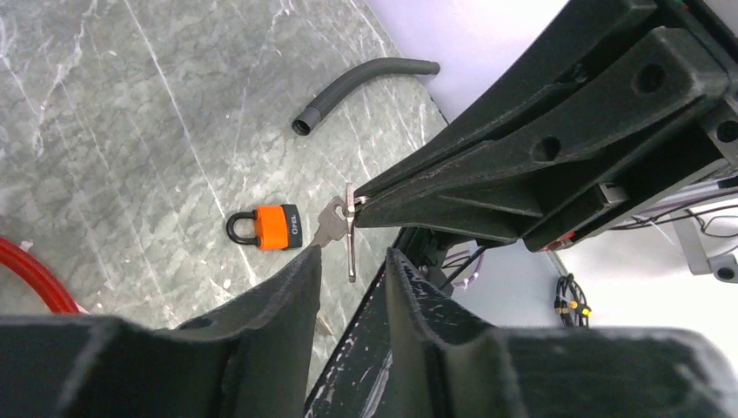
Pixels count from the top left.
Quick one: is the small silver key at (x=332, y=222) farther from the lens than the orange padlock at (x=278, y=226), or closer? Closer
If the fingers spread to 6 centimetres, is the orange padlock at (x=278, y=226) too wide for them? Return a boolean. False
